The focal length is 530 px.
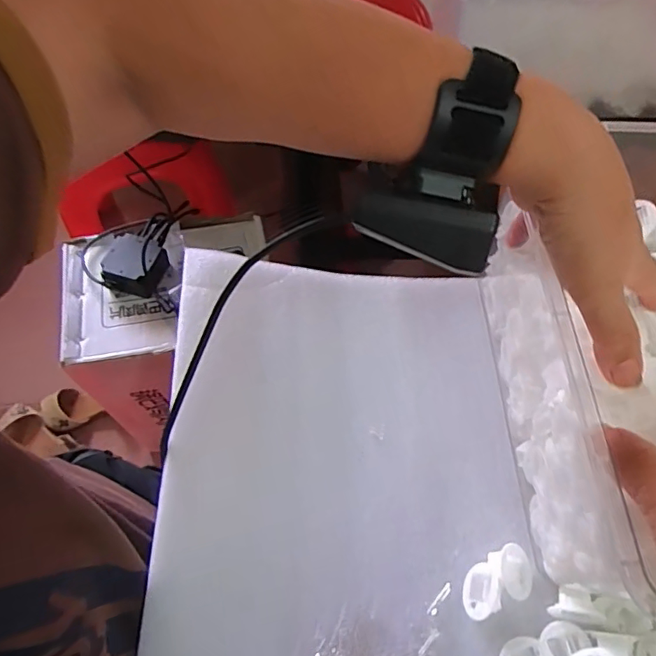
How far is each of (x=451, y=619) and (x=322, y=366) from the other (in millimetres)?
191

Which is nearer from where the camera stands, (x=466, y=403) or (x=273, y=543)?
(x=273, y=543)

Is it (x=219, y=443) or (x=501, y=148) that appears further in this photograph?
(x=219, y=443)

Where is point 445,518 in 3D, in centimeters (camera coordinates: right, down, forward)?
(8.2, 13.3, 36.9)

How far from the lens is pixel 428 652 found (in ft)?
1.072

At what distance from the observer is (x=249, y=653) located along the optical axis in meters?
0.319

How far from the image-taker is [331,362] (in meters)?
0.411

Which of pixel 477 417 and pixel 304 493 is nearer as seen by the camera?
pixel 304 493

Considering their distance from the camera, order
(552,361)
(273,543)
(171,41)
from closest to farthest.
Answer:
1. (171,41)
2. (552,361)
3. (273,543)

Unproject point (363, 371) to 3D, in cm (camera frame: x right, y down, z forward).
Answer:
(2.8, 3.4, 41.2)

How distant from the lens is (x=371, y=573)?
0.345 meters

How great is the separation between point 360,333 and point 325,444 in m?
0.096

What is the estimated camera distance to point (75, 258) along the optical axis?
822 millimetres

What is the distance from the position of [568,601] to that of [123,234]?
0.736m

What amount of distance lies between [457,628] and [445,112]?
0.304m

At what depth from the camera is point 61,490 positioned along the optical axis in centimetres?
25.6

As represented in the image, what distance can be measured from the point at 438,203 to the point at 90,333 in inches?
25.76

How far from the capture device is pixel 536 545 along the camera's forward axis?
1.174 ft

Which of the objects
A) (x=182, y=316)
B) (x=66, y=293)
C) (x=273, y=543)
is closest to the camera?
(x=273, y=543)

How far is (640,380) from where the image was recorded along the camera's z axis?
0.276 metres

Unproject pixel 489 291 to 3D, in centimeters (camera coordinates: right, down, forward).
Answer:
(13.7, -3.1, 44.8)

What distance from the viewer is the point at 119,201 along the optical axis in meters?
1.436

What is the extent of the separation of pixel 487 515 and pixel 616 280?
0.646 feet
